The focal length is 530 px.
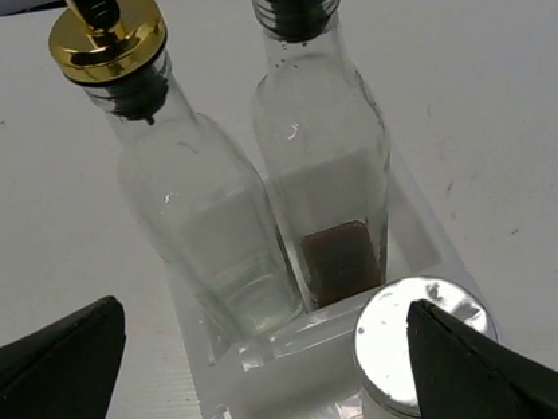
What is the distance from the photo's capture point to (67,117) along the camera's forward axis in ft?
1.743

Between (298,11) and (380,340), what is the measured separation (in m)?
0.127

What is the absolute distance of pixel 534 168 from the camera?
413mm

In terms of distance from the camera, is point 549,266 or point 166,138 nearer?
point 166,138

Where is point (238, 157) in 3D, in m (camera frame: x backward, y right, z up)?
(-0.224, -0.017, 0.021)

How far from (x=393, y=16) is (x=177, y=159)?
399 millimetres

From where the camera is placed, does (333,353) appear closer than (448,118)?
Yes

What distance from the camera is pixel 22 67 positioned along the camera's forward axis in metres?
0.584

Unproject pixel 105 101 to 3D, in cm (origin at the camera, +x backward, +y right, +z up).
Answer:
(-17.1, -5.5, 3.4)

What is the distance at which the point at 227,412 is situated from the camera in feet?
1.036

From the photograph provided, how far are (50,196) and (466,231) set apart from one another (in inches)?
14.22

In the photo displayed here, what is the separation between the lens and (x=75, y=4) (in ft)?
0.480

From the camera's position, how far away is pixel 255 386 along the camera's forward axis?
0.320 metres

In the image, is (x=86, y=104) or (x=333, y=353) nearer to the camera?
(x=333, y=353)

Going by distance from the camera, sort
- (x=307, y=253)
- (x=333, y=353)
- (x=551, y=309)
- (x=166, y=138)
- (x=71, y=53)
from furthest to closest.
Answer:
(x=551, y=309)
(x=333, y=353)
(x=307, y=253)
(x=166, y=138)
(x=71, y=53)

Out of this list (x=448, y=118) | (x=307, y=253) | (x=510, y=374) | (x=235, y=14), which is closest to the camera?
(x=510, y=374)

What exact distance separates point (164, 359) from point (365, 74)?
1.008 ft

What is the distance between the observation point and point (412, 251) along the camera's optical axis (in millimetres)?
366

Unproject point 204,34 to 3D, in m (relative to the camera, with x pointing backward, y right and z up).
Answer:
(-0.561, -0.077, 0.180)

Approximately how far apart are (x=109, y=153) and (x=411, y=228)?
289 mm

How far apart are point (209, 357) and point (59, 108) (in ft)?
1.098

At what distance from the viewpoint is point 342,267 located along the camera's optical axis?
30.0cm

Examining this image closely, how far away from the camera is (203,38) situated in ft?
1.830
